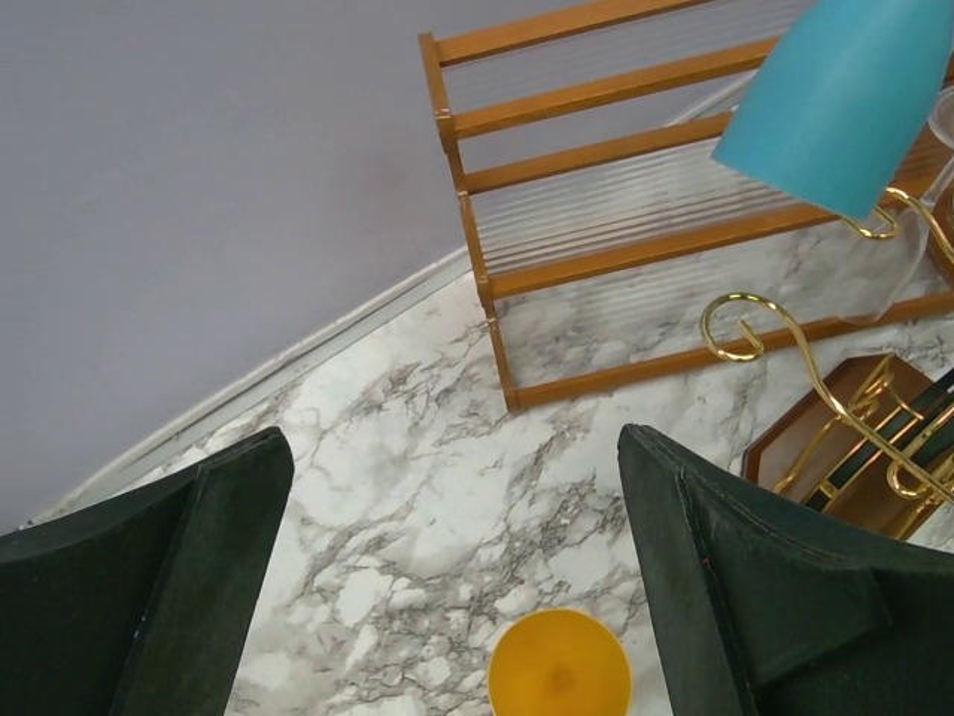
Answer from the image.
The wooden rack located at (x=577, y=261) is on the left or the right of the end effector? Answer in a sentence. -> It's right for the wooden rack.
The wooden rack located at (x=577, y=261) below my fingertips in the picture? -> No.
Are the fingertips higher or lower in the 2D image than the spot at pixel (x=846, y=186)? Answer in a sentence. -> In the 2D image, the fingertips appear lower than the spot at pixel (x=846, y=186).
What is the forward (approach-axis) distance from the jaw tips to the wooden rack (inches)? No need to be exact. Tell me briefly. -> About 12 inches along the axis.
